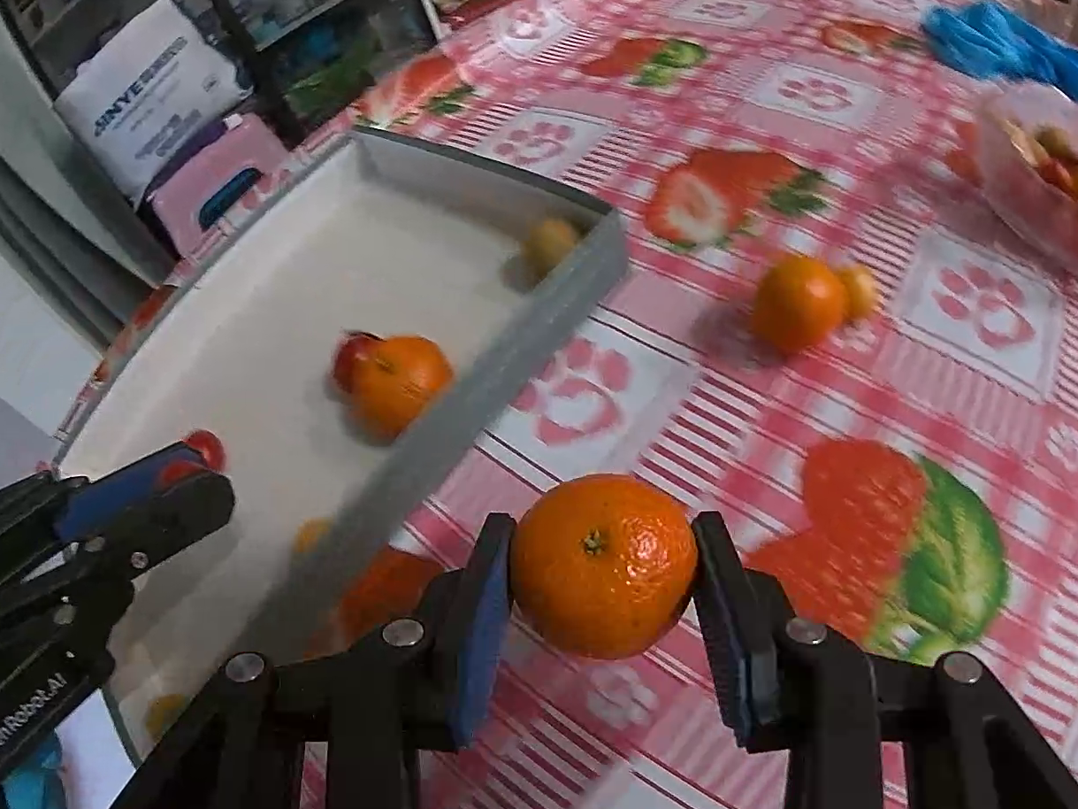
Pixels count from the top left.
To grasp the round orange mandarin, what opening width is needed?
3.6 cm

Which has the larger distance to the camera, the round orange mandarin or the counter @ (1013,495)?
the counter

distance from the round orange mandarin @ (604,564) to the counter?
14.6 cm

